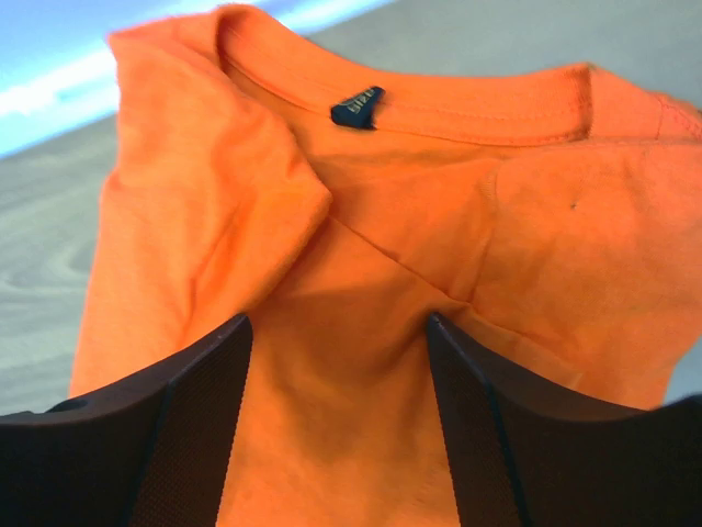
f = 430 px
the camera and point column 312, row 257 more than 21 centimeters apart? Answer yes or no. No.
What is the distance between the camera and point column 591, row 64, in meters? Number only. 0.134
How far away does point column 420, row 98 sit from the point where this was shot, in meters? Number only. 0.149
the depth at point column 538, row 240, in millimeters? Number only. 135
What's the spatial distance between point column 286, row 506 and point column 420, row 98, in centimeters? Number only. 15.9
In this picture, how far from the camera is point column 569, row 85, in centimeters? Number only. 13.5
